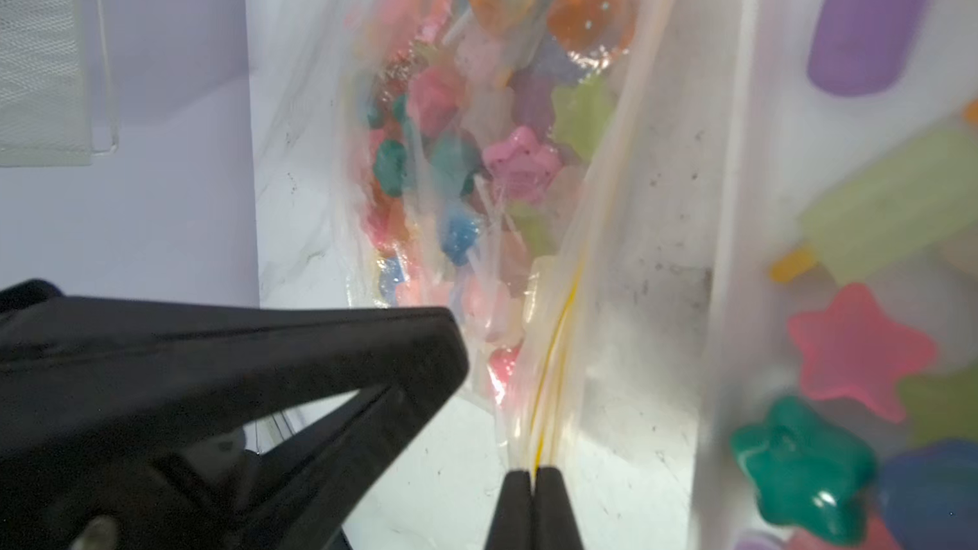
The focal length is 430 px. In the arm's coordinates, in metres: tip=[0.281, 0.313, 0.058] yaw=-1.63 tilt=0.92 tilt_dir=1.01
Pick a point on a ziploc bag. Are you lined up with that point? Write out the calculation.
Ziploc bag: at (482, 51)
Where the gripper would land if lowered straight down: (643, 431)
Gap right in the picture ~ -0.054 m
Gap up in the picture ~ 0.108 m
Picture right, in the arm's axes = (cos(yaw), sin(yaw)) = (cos(-1.63), sin(-1.63)) = (-0.059, -0.998)
Picture up, in the arm's axes = (-sin(yaw), cos(yaw)) = (0.998, -0.059)
Move = gap right * picture right + gap up * picture up = -0.054 * (-0.059, -0.998) + 0.108 * (0.998, -0.059) = (0.111, 0.048) m
Goal = tip + move = (0.281, 0.313) + (0.111, 0.048) = (0.392, 0.361) m
Length of the move = sqrt(0.111**2 + 0.048**2) = 0.121 m
Lined up (within 0.02 m)? 0.121 >= 0.02, so no
